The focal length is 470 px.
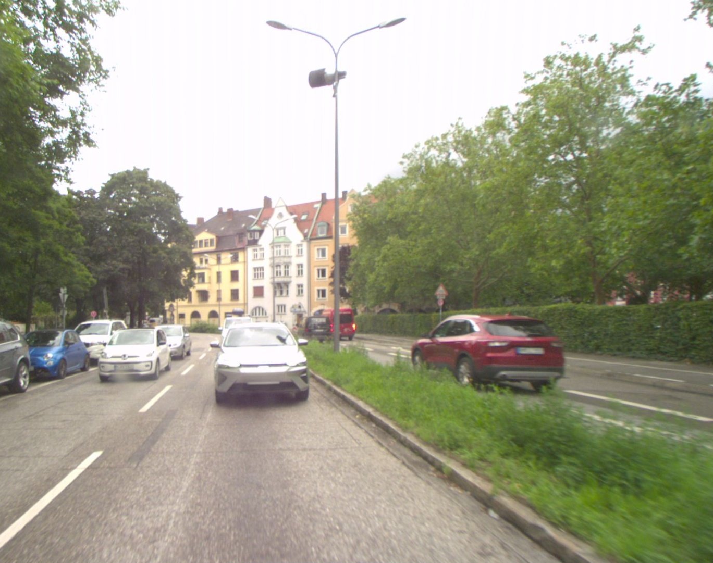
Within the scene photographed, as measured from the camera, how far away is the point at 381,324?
45.7 meters

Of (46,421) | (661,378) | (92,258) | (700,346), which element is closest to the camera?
(46,421)

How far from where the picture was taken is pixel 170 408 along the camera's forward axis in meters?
8.49

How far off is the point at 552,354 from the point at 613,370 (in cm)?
810

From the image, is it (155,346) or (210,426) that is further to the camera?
(155,346)

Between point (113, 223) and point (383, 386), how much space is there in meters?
35.3

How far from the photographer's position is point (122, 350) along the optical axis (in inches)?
466

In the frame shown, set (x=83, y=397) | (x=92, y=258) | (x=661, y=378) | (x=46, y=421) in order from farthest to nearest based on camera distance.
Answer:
(x=92, y=258)
(x=661, y=378)
(x=83, y=397)
(x=46, y=421)

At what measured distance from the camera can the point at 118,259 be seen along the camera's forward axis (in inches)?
1485

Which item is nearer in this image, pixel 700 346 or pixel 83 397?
pixel 83 397

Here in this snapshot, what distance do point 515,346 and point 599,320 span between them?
1224 cm

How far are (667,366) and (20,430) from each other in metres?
18.1

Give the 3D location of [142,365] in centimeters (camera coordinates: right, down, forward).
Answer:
(-565, 217, 1145)

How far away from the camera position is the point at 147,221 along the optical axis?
134 feet

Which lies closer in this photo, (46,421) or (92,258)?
(46,421)

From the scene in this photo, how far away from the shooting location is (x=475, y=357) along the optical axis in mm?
10501

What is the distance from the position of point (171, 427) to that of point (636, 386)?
11.9 m

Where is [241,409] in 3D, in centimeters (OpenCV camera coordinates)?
(-221, 239, 857)

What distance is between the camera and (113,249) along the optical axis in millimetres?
37612

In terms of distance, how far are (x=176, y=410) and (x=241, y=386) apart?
154cm

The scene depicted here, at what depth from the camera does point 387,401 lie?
27.0 ft

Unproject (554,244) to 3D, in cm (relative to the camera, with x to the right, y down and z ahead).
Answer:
(985, -182, 2920)

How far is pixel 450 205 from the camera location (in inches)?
1413
